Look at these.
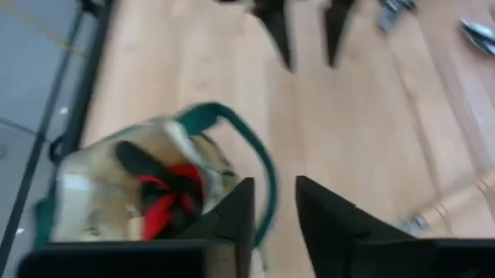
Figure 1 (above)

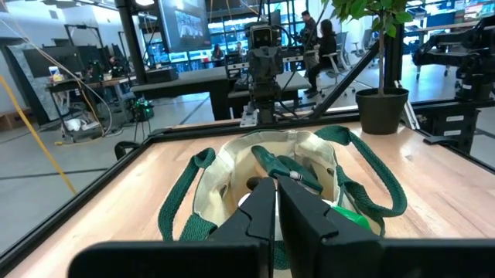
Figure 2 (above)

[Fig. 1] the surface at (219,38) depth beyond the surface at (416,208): 6.0 inches
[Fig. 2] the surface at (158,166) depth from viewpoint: 24.2 inches
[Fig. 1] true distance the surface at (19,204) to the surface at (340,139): 69.9 inches
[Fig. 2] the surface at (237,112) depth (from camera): 44.0 inches
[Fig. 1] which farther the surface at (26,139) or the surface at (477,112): The surface at (26,139)
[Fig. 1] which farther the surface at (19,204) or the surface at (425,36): The surface at (19,204)
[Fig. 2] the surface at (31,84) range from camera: 169.9 inches
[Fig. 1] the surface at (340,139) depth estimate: 12.9 inches
